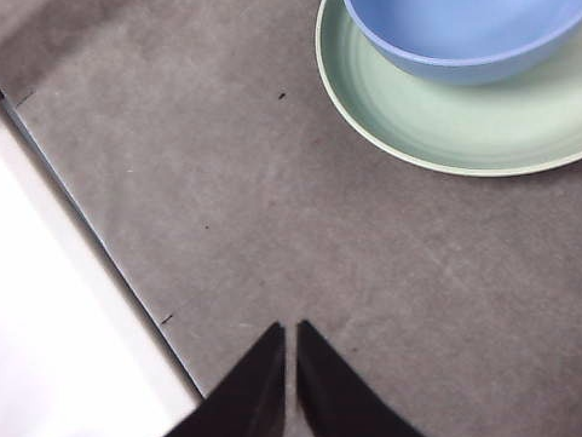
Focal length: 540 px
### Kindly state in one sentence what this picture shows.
The picture shows a blue bowl resting on a pale green plate on a grey surface, with a dark gripper at the bottom edge.

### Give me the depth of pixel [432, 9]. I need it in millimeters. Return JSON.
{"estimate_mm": 327}

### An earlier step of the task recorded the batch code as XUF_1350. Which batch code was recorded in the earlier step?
XUF_1350

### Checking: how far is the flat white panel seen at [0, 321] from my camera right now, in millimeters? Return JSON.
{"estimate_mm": 365}

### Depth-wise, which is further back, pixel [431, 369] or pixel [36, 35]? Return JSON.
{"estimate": "pixel [36, 35]"}

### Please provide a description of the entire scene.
A blue bowl sits on a pale green plate at the upper right of a mottled grey surface, and both are partly cut off by the frame. A flat white area borders the surface on the left. Two dark gripper fingers extend into view from the bottom edge.

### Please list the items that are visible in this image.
Bowl, plate, grey surface, white panel, dark gripper fingers

